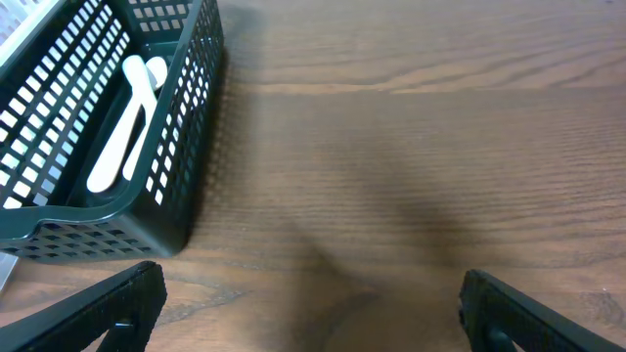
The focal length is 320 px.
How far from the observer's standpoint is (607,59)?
30.3 cm

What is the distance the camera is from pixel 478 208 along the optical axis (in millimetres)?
223

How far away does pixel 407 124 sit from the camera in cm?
27.4

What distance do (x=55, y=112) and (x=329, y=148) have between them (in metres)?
0.22

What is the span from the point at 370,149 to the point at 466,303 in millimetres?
178

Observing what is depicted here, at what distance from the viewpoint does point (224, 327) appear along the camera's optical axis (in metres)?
0.19

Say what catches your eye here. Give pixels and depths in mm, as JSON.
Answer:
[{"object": "black basket", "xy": [185, 147], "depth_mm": 217}]

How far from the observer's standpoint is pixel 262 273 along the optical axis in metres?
0.21

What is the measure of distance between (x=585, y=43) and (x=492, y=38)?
0.09 m

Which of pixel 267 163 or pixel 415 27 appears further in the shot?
pixel 415 27

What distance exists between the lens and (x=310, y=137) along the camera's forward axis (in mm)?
272

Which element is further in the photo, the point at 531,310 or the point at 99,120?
the point at 99,120

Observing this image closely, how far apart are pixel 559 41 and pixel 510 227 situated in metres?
0.24

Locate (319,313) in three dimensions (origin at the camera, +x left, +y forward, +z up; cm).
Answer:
(-0.6, 19.1, -8.4)

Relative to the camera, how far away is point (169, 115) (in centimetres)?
18.7

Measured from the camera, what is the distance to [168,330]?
191mm

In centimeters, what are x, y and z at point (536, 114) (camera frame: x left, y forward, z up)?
(-19.4, 27.0, 5.1)

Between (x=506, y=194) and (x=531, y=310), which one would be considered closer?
(x=531, y=310)
